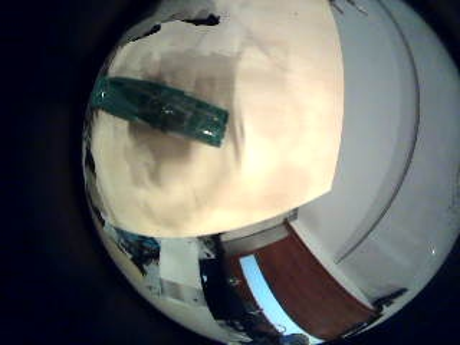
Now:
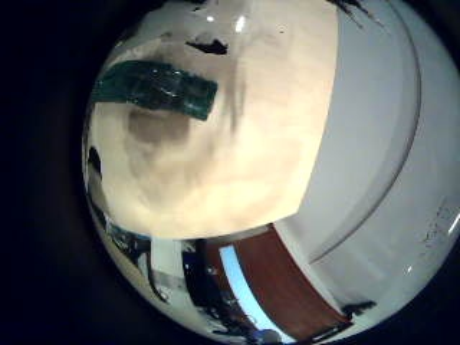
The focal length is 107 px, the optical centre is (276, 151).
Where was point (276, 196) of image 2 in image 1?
[312, 162]
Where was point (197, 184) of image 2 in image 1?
[228, 137]
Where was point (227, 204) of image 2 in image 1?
[261, 171]
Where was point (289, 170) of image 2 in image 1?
[322, 128]
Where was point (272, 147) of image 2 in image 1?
[306, 97]
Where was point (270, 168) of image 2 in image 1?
[306, 122]
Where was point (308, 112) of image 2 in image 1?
[329, 70]
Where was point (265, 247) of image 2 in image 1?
[287, 253]
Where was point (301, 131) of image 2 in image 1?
[327, 86]
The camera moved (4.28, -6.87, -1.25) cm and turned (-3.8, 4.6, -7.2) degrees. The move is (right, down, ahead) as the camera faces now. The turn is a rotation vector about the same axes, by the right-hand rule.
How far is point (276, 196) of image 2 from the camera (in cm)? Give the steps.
Same point in image 1: (312, 162)
Lens distortion: small
Corrected for the turn = (312, 162) rotated by (3.8, -4.6, 7.2) degrees = (301, 158)
Disparity in y = 158 − 196 = -38 px
Pixels from centre = 158 − 151 = 7 px
Depth = (focal length × move down − pixels from centre × move ahead) ÷ disparity = (107 × (-6.87) − 7 × (-1.25)) ÷ (-38) = (-735.09 − (-8.75)) ÷ (-38) = -726.34 ÷ (-38) = 19.1 cm
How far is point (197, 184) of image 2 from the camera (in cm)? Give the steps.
Same point in image 1: (228, 137)
Lens distortion: too large to triangulate
Depth by eye ≈ 11.2 cm
